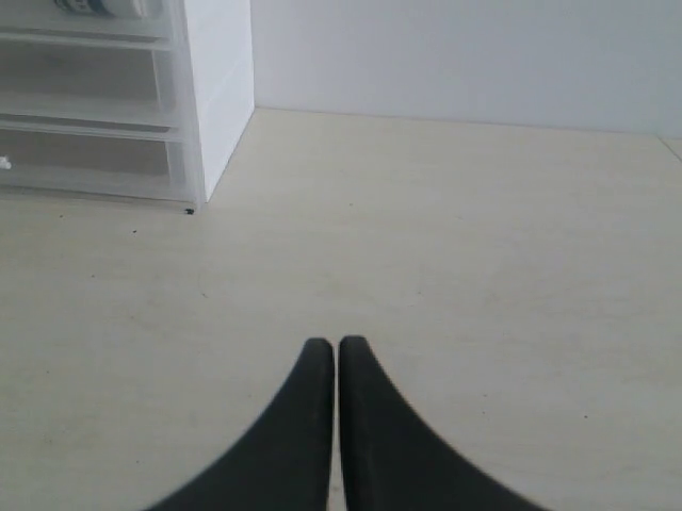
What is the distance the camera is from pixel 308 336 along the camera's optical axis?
0.358 meters

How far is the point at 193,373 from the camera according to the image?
1.077ft

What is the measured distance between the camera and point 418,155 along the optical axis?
592mm

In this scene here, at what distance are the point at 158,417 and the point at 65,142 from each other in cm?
26.9

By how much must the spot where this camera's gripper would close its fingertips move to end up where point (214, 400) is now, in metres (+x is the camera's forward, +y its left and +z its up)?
(0.193, 0.073, -0.067)

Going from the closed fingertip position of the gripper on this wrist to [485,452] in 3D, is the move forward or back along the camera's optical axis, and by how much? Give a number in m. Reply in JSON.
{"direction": "forward", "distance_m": 0.174}

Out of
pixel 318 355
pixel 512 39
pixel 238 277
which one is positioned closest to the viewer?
pixel 318 355

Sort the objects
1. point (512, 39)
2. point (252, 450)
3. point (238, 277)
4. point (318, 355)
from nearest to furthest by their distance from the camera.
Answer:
point (252, 450) → point (318, 355) → point (238, 277) → point (512, 39)

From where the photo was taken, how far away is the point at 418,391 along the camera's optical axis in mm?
326

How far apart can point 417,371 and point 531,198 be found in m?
0.265

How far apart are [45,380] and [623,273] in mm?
431

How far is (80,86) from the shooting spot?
0.431 meters

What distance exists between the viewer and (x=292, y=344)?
35.3 cm

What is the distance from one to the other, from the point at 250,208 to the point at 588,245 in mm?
304

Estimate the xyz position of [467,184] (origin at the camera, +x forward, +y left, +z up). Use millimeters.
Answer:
(543, -132, 50)

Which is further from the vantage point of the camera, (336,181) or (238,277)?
(336,181)

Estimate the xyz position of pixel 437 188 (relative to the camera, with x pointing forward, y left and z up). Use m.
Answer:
(0.532, -0.100, 0.045)

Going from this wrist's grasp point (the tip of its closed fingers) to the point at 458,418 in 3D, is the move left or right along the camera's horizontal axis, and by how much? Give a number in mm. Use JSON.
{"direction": "right", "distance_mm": 71}

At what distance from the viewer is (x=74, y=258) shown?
41.3cm

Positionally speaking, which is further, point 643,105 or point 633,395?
point 643,105

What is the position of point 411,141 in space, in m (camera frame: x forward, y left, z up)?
(0.622, -0.086, 0.110)

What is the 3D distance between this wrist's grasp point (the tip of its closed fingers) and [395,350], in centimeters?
24.0

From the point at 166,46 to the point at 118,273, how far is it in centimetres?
17.4

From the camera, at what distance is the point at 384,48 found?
612 millimetres

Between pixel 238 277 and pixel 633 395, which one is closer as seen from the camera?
pixel 633 395

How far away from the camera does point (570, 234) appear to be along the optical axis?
1.568ft
